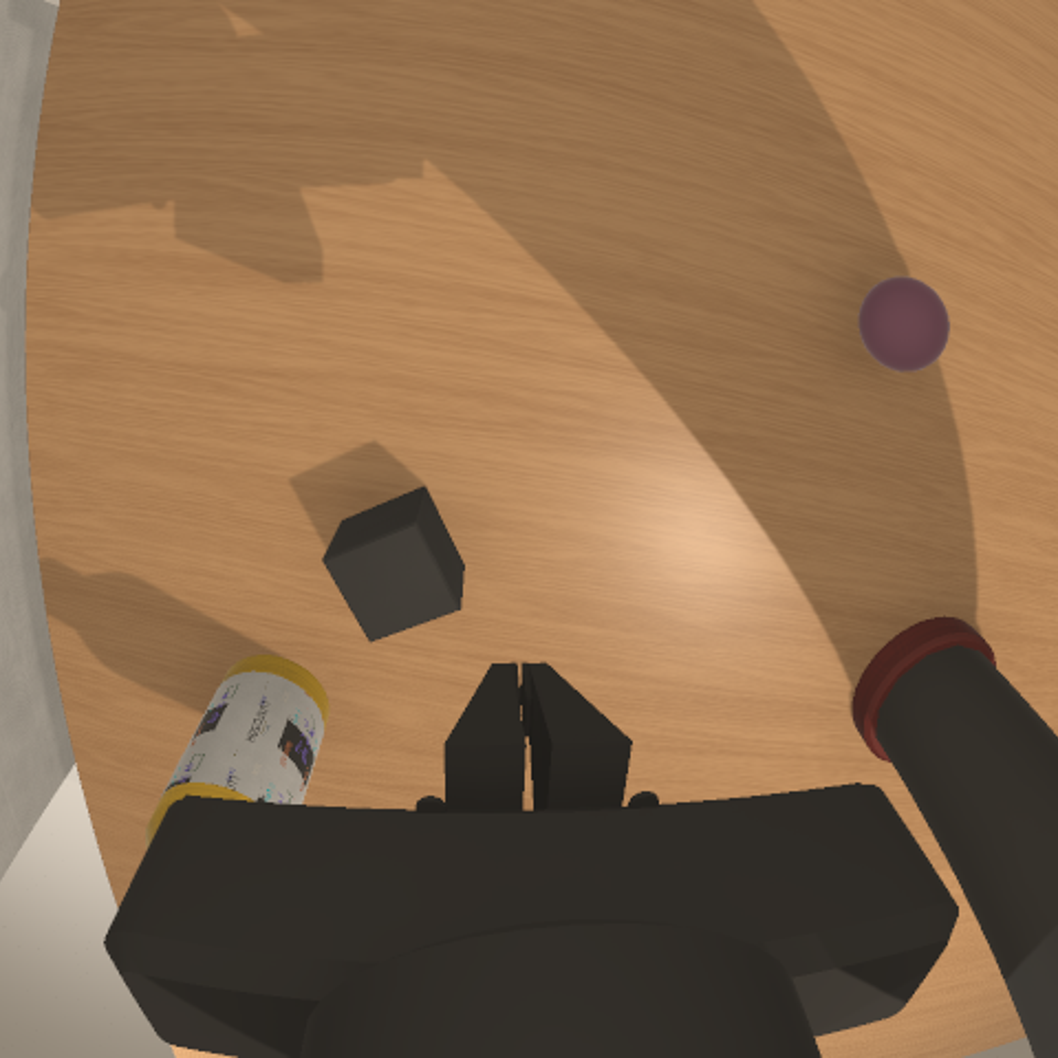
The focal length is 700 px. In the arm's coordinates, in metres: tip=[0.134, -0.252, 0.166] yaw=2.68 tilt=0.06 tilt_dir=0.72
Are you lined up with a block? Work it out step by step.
Block: at (397, 565)
Going straight down, the gripper lands at: (507, 472)
Error right in the image: about -0.042 m
Error up in the image: about -0.024 m
Image right, in the arm's axes = (cos(yaw), sin(yaw)) = (cos(2.68), sin(2.68)) = (-0.895, 0.445)
Image up, in the arm's axes = (-sin(yaw), cos(yaw)) = (-0.445, -0.895)
Move = error right * image right + error up * image up = -0.042 * (-0.895, 0.445) + (-0.024) * (-0.445, -0.895) = (0.048, 0.003) m
New position = tip + move = (0.134, -0.252) + (0.048, 0.003) = (0.182, -0.249) m
Distance to move = sqrt(0.048^2 + 0.003^2) = 0.048 m
Lined up (within 0.02 m)? 0.048 >= 0.02, so no
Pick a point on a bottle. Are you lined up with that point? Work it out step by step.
Bottle: at (252, 737)
Going straight down, the gripper lands at: (507, 472)
Error right in the image: about -0.107 m
Error up in the image: about -0.098 m
Image right, in the arm's axes = (cos(yaw), sin(yaw)) = (cos(2.68), sin(2.68)) = (-0.895, 0.445)
Image up, in the arm's axes = (-sin(yaw), cos(yaw)) = (-0.445, -0.895)
Move = error right * image right + error up * image up = -0.107 * (-0.895, 0.445) + (-0.098) * (-0.445, -0.895) = (0.139, 0.040) m
New position = tip + move = (0.134, -0.252) + (0.139, 0.040) = (0.273, -0.212) m
Distance to move = sqrt(0.139^2 + 0.040^2) = 0.145 m
Lined up (within 0.02 m)? 0.145 >= 0.02, so no
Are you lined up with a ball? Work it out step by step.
Ball: at (904, 325)
Going straight down, the gripper lands at: (507, 472)
Error right in the image: about 0.151 m
Error up in the image: about 0.078 m
Image right, in the arm's axes = (cos(yaw), sin(yaw)) = (cos(2.68), sin(2.68)) = (-0.895, 0.445)
Image up, in the arm's axes = (-sin(yaw), cos(yaw)) = (-0.445, -0.895)
Move = error right * image right + error up * image up = 0.151 * (-0.895, 0.445) + 0.078 * (-0.445, -0.895) = (-0.170, -0.003) m
New position = tip + move = (0.134, -0.252) + (-0.170, -0.003) = (-0.036, -0.255) m
Distance to move = sqrt((-0.170)^2 + (-0.003)^2) = 0.170 m
Lined up (within 0.02 m)? 0.170 >= 0.02, so no
